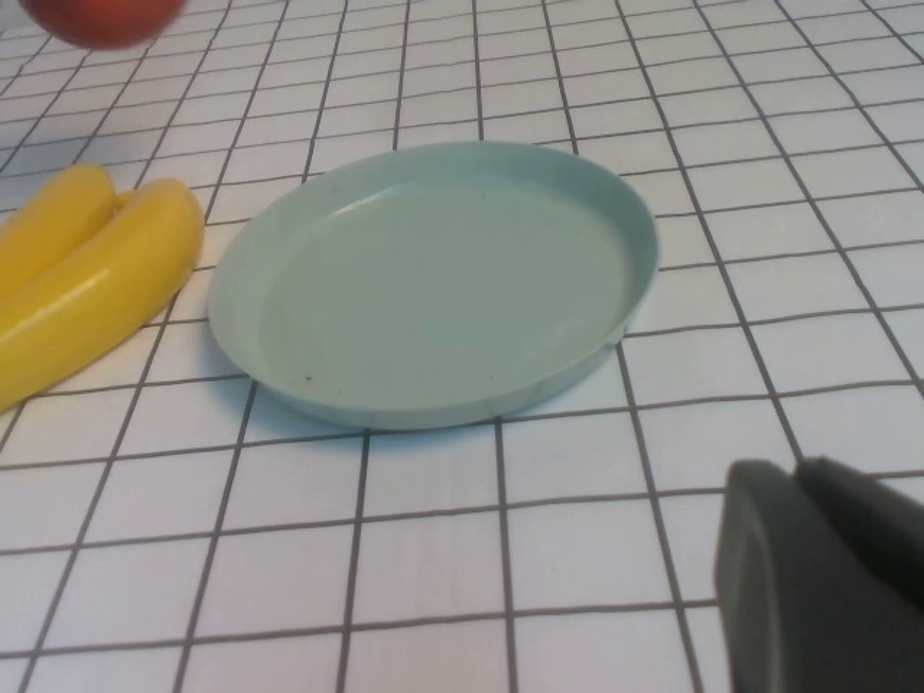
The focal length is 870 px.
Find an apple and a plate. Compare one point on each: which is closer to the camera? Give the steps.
Apple: at (81, 22), depth ~ 33.5 cm
Plate: at (438, 285), depth ~ 39.5 cm
Depths: 33.5 < 39.5
Closer to the camera: apple
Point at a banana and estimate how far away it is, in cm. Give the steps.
Position in the image: (88, 302)
Opposite edges: (61, 260), (124, 337)
Size in pixels = sqrt((124 - 61)**2 + (337 - 260)**2) = 99 px
Actual size ~ 4.1 cm
Distance from the camera = focal length * actual size / size in pixels = 870 * 4.1 / 99 = 36.0 cm
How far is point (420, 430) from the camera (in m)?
0.335
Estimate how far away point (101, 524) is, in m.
0.320
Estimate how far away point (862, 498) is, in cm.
10.2
